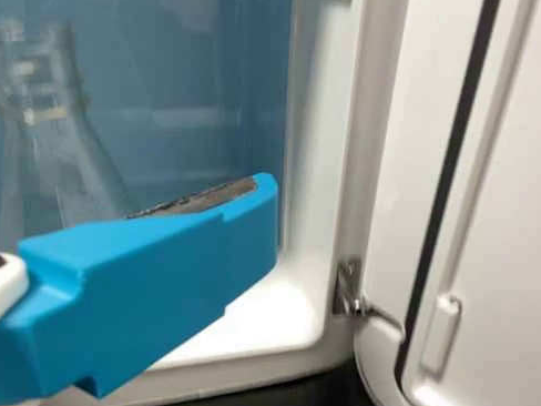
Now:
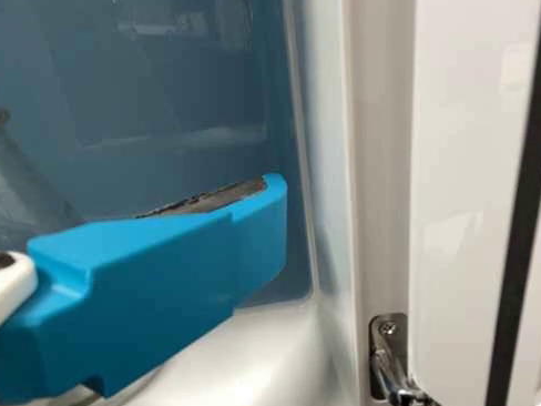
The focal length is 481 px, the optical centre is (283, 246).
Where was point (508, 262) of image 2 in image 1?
[430, 218]
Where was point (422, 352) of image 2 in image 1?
[372, 278]
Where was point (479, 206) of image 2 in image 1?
[417, 186]
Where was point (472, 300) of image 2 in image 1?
[408, 241]
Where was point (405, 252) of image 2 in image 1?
[368, 214]
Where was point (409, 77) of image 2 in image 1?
[385, 106]
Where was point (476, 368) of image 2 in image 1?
[405, 284]
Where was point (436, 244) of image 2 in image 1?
[390, 208]
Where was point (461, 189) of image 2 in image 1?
[409, 175]
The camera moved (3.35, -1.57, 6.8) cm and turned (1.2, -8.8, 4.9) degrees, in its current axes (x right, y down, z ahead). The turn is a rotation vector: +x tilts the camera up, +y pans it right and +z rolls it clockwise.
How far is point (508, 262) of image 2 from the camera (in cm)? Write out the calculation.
Same point in image 1: (430, 218)
Lens distortion: small
Without the rotation = (430, 218) rotated by (-1.2, 8.8, -4.9) degrees = (512, 210)
Shift in y = 210 - 262 = -52 px
Pixels from centre = 210 - 246 = -36 px
Depth = (focal length · move down - pixels from centre · move ahead) / shift = (481 · (-1.57) - (-36) · 6.8) / (-52) = (-755.17 - (-244.8)) / (-52) = -510.37 / (-52) = 9.8 cm
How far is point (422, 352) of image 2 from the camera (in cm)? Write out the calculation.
Same point in image 1: (372, 278)
Lens distortion: small
Without the rotation = (372, 278) rotated by (-1.2, 8.8, -4.9) degrees = (454, 278)
Shift in y = 278 - 352 = -74 px
Pixels from centre = 278 - 246 = 32 px
Depth = (focal length · move down - pixels from centre · move ahead) / shift = (481 · (-1.57) - 32 · 6.8) / (-74) = (-755.17 - 217.6) / (-74) = -972.77 / (-74) = 13.1 cm
